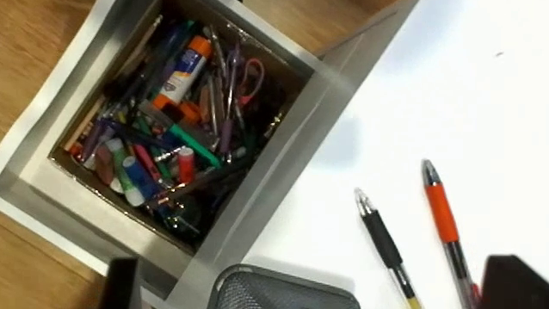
How far does the camera sit from point (122, 247)?
(A) 75.8 centimetres
(B) 124.8 centimetres
Answer:
A
Depth of point (541, 143) from the viewer?
(A) 31.2 centimetres
(B) 44.3 centimetres
Answer:
B
Looking at this photo, what's the depth of point (426, 262)?
(A) 92.5 centimetres
(B) 62.6 centimetres
(C) 136.6 centimetres
(D) 42.4 centimetres
Answer:
D
Compared with point (433, 111), is point (114, 222) farther from the camera?
(A) No
(B) Yes
Answer:
B
Is point (33, 37) more distant from the camera than 76 centimetres?
(A) Yes
(B) No
Answer:
A
depth from camera for point (128, 3)
(A) 69.4 centimetres
(B) 31.6 centimetres
(C) 152.4 centimetres
Answer:
A
